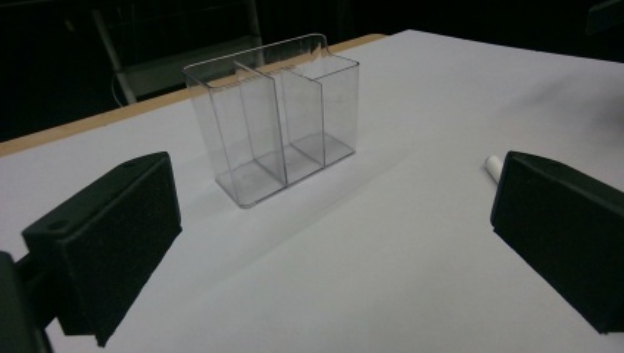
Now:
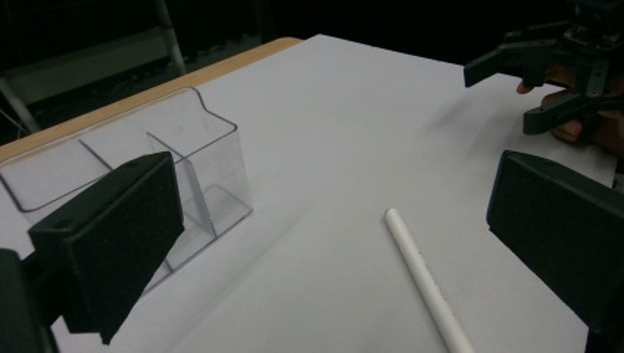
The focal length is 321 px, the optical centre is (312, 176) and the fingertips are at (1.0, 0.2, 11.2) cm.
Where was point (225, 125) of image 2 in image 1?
[348, 62]
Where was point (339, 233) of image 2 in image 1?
[438, 173]
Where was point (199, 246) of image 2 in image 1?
[309, 171]
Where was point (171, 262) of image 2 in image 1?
[288, 178]
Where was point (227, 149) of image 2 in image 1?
[348, 81]
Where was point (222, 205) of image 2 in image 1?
[329, 145]
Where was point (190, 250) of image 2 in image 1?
[302, 173]
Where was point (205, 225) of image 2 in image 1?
[315, 157]
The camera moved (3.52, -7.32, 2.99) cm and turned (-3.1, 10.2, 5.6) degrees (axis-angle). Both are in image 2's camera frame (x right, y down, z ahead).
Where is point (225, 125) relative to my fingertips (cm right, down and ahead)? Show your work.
Same point in image 1: (348, 62)
Lens distortion: small
Corrected for the turn = (348, 62) rotated by (3.1, -10.2, -5.6) degrees = (279, 42)
Disparity in y = 42 - 125 = -83 px
Pixels from centre = 42 - 176 = -134 px
Depth = (focal length × move down - pixels from centre × move ahead) / disparity = (321 × (-7.32) - (-134) × 2.99) / (-83) = (-2349.72 - (-400.66)) / (-83) = -1949.06 / (-83) = 23.5 cm
Right of the camera = (x - centre x) × depth / focal length = (225 - 312) × 23.5 / 321 = -6.4 cm
Down from the camera = (y - centre y) × depth / focal length = (125 - 176) × 23.5 / 321 = -3.7 cm
Offset = (right, down, depth) - fingertips = (-6.4, -3.7, 23.5) - (1.0, 0.2, 11.2) = (-7.4, -3.9, 12.3) cm
Between the fingers? no
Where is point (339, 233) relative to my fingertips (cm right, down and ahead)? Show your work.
Same point in image 1: (438, 173)
Lens distortion: small
Corrected for the turn = (438, 173) rotated by (3.1, -10.2, -5.6) degrees = (374, 147)
Disparity in y = 147 - 233 = -86 px
Pixels from centre = 147 - 176 = -29 px
Depth = (focal length × move down - pixels from centre × move ahead) / disparity = (321 × (-7.32) - (-29) × 2.99) / (-86) = (-2349.72 - (-86.71)) / (-86) = -2263.01 / (-86) = 26.3 cm
Right of the camera = (x - centre x) × depth / focal length = (339 - 312) × 26.3 / 321 = 2.2 cm
Down from the camera = (y - centre y) × depth / focal length = (233 - 176) × 26.3 / 321 = 4.7 cm
Offset = (right, down, depth) - fingertips = (2.2, 4.7, 26.3) - (1.0, 0.2, 11.2) = (1.2, 4.5, 15.1) cm
Between the fingers? no
